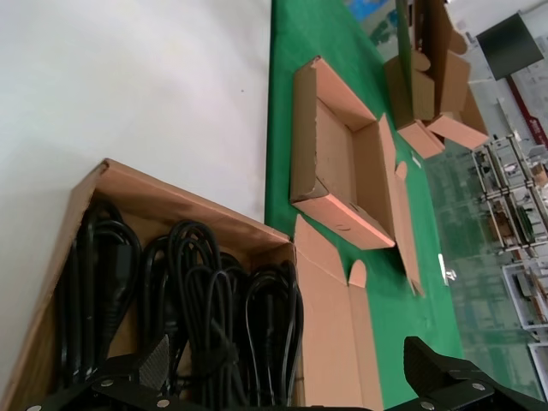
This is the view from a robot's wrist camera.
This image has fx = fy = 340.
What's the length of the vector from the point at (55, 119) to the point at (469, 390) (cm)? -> 29.3 cm.
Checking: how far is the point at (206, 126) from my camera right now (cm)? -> 37.1 cm.
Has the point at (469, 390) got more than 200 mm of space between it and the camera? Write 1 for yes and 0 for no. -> 0
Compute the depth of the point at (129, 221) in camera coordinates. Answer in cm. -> 25.4 cm.
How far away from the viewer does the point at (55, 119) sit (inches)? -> 9.8 in.
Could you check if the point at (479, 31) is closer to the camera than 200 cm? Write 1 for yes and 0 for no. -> 0
